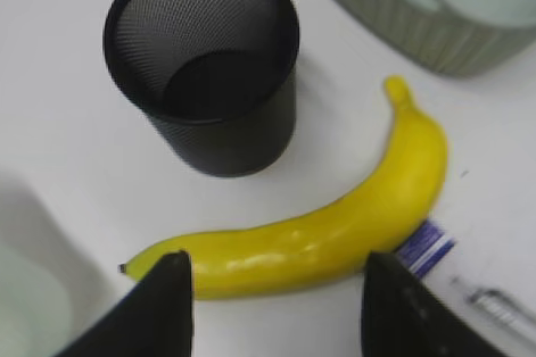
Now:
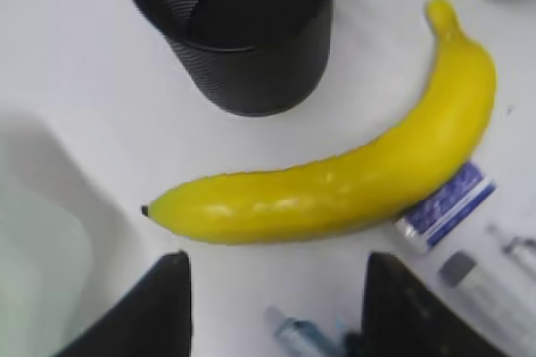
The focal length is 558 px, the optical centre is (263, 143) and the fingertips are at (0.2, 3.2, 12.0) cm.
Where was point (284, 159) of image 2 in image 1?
[253, 218]
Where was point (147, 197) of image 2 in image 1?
[124, 257]
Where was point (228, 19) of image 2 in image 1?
[203, 89]
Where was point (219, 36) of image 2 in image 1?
[195, 105]
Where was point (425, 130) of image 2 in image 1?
[384, 190]
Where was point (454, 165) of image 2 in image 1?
[415, 221]
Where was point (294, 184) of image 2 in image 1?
[264, 242]
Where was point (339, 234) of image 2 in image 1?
[310, 288]
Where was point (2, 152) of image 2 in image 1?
out of view
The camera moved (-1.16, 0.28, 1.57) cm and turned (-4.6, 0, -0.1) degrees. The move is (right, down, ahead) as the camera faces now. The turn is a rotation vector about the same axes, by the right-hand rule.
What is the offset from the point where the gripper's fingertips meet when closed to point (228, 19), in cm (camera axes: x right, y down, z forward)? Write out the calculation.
In image 1: (203, 89)
Lens distortion: too large to triangulate
Depth ≈ 29.1 cm
Right of the camera = (x - centre x) * depth / focal length = (228 - 263) * 29.1 / 558 = -1.8 cm
Down from the camera = (y - centre y) * depth / focal length = (19 - 143) * 29.1 / 558 = -6.5 cm
Offset = (right, down, depth) - fingertips = (-1.8, -6.5, 29.1) - (0.2, 3.2, 12.0) = (-2.0, -9.7, 17.1) cm
Would closing now pinch that exact spot? no
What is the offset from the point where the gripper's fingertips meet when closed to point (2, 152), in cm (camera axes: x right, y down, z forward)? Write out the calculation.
In image 1: out of view, so can't triangulate
Depth ≈ 25.2 cm
Right of the camera ≈ -11.6 cm
Down from the camera ≈ 0.4 cm
Offset = (right, down, depth) - fingertips = (-11.6, 0.4, 25.2) - (0.2, 3.2, 12.0) = (-11.8, -2.8, 13.2) cm
Would closing now pinch that exact spot? no
